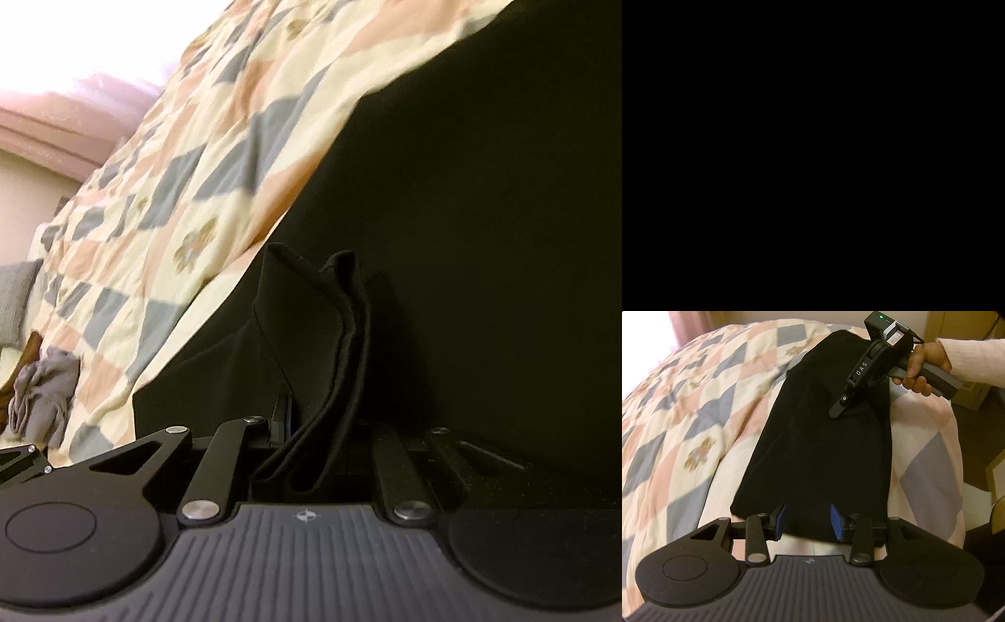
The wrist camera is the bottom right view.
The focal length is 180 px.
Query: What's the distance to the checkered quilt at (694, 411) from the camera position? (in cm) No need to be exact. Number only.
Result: 39
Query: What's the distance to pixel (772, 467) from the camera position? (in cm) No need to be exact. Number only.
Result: 26
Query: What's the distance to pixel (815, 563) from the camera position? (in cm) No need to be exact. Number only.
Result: 6
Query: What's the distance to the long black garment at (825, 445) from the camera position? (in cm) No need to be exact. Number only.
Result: 27
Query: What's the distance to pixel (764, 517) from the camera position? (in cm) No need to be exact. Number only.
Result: 10
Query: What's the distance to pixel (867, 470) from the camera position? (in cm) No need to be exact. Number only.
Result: 25
